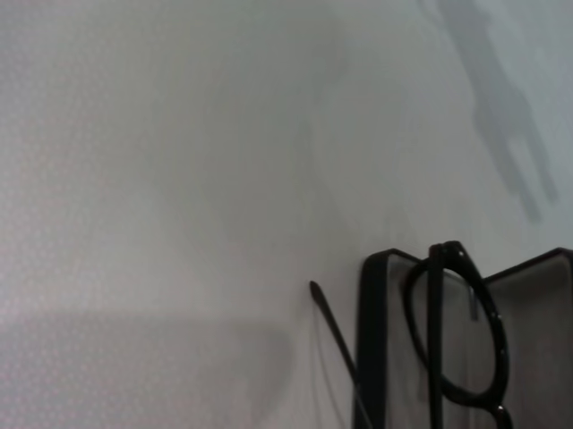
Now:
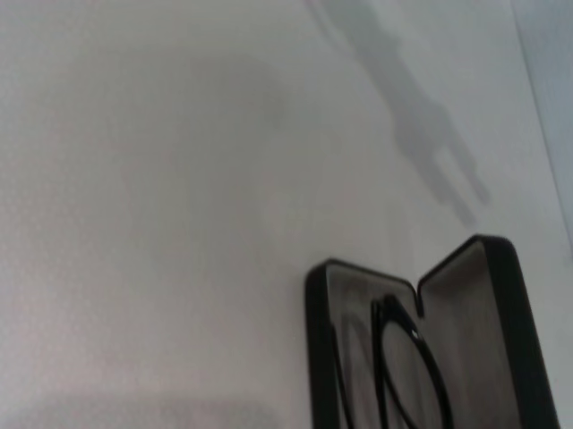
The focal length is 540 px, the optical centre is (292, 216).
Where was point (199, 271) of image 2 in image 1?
[259, 240]
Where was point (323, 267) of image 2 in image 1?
[384, 256]
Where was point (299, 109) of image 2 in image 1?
[379, 83]
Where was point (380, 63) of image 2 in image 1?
[466, 45]
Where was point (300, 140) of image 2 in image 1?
[375, 116]
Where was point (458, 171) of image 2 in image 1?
[529, 173]
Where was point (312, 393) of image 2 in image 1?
[357, 386]
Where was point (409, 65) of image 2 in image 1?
[494, 53]
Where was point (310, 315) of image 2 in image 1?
[364, 303]
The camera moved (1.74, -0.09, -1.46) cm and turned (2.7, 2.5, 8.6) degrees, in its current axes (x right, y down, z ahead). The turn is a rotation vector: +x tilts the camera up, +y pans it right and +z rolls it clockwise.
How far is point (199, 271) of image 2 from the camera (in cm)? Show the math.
Same point in image 1: (259, 240)
Lens distortion: small
Without the rotation = (259, 240) rotated by (-2.7, -2.5, -8.6) degrees = (241, 272)
Shift in x = 241 - 199 = 42 px
Pixels from centre = 241 - 292 = -51 px
Depth = (focal length · move right - pixels from centre · move ahead) / shift = (540 · 1.74 - (-51) · (-1.46)) / 42 = (939.6 - 74.46) / 42 = 865.14 / 42 = 20.6 cm
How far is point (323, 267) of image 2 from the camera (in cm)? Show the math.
Same point in image 1: (384, 256)
Lens distortion: small
Without the rotation = (384, 256) rotated by (-2.7, -2.5, -8.6) degrees = (367, 269)
Shift in x = 367 - 323 = 44 px
Pixels from centre = 367 - 292 = 75 px
Depth = (focal length · move right - pixels from centre · move ahead) / shift = (540 · 1.74 - 75 · (-1.46)) / 44 = (939.6 - (-109.5)) / 44 = 1049.1 / 44 = 23.8 cm
